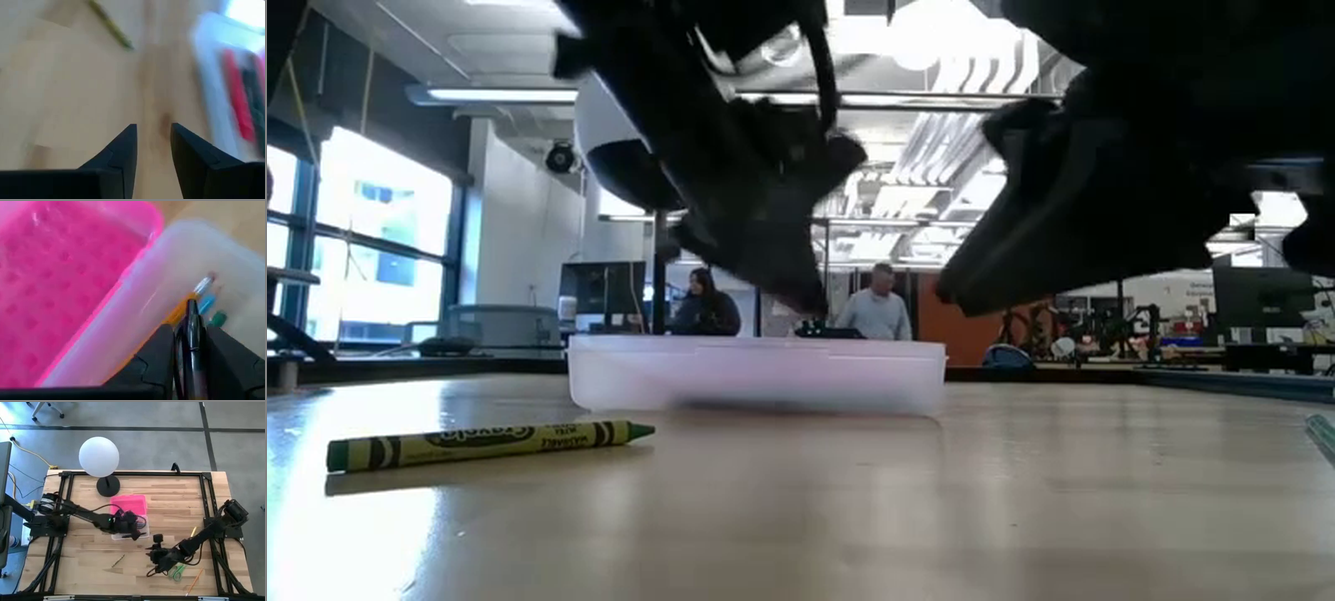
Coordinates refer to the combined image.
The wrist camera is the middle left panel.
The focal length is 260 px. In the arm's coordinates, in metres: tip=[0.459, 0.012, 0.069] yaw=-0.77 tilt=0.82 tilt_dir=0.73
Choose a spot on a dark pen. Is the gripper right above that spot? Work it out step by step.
Dark pen: pixel (193, 357)
Spot straight below the gripper: (194, 339)
Gap right in the image ≈ -0.003 m
Gap up in the image ≈ -0.011 m
Image right, in the arm's axes = (cos(yaw), sin(yaw)) = (cos(-0.77), sin(-0.77)) = (0.718, -0.696)
Image up, in the arm's axes = (-sin(yaw), cos(yaw)) = (0.696, 0.718)
Move = gap right × image right + gap up × image up = -0.003 × (0.718, -0.696) + (-0.011) × (0.696, 0.718) = (-0.010, -0.006) m
Target = tip + move = (0.459, 0.012) + (-0.010, -0.006) = (0.449, 0.006) m
Distance to move = √((-0.010)² + (-0.006)²) = 0.012 m
Lined up (within 0.02 m)? 0.012 < 0.02, so yes
